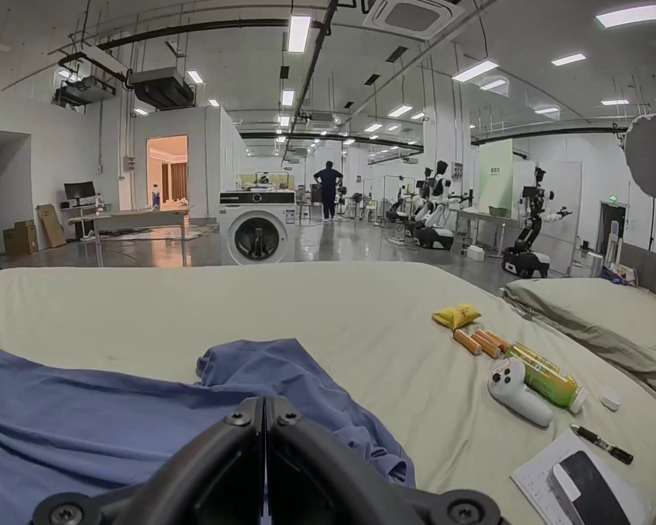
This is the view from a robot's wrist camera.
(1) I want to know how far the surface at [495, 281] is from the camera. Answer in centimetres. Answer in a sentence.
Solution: The depth is 322 cm.
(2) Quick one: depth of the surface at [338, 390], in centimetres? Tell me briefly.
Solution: Approximately 36 cm.
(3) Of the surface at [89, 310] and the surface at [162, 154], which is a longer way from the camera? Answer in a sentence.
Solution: The surface at [162, 154] is further.
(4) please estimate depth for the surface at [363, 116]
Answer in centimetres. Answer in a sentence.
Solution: It's 819 cm away.
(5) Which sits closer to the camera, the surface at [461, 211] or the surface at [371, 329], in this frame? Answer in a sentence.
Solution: The surface at [371, 329] is closer.
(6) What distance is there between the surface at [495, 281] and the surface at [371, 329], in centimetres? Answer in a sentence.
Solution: It's about 334 cm.
